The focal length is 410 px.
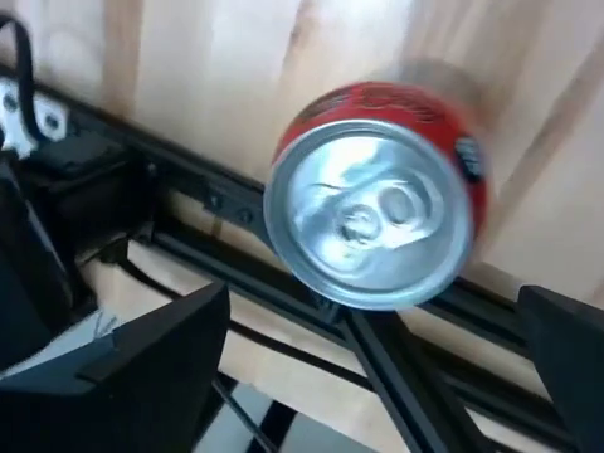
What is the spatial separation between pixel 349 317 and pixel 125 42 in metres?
0.213

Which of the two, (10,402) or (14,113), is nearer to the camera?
(10,402)

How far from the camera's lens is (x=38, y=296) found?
17.3 centimetres

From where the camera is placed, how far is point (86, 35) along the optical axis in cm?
26.8

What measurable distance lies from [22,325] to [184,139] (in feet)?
0.487

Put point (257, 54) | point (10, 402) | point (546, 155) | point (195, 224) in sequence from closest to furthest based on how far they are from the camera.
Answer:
point (10, 402), point (546, 155), point (257, 54), point (195, 224)

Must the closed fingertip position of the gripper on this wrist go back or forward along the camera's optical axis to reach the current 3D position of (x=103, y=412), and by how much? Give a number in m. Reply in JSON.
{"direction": "back", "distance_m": 0.048}

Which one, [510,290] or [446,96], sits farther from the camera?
[510,290]

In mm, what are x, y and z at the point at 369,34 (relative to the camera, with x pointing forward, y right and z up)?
(199, 33, 95)

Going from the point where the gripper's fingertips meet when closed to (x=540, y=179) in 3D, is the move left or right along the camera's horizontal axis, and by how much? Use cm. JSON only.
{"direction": "right", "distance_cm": 10.2}

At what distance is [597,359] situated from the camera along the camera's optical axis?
2.82 inches

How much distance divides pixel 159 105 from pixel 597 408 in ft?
0.891

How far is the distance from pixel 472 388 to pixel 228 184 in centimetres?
20.8

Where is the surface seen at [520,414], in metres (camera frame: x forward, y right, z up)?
(0.256, 0.145, -0.125)

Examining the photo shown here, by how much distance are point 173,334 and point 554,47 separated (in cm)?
19.1

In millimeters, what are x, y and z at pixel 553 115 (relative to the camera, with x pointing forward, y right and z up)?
(182, 118, 53)

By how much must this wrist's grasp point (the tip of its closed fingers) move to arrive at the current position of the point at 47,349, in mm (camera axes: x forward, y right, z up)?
(67, -124, -30)

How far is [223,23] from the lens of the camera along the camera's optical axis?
0.745ft

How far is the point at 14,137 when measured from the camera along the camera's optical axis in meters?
0.287

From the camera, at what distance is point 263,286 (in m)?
0.285

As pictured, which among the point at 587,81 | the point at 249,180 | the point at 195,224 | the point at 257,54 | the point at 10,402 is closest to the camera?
the point at 10,402

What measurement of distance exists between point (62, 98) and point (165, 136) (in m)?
0.073

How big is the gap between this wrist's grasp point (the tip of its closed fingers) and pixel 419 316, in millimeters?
177

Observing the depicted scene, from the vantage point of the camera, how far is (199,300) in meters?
0.092

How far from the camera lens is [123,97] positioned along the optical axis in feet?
0.916

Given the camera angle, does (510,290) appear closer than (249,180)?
Yes

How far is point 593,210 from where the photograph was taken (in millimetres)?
193
